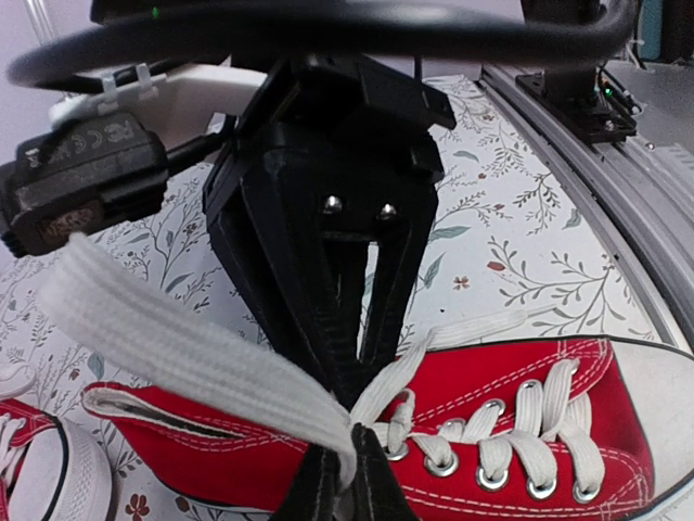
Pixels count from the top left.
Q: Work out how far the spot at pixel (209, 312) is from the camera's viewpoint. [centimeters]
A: 23.7 cm from the camera.
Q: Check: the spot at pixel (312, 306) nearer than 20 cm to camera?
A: yes
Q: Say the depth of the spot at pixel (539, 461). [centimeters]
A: 8.4 cm or so.
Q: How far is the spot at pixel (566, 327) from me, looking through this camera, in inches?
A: That's 6.6 in.
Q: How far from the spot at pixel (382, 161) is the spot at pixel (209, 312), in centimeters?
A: Looks like 16.7 cm.
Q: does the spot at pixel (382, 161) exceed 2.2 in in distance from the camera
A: yes
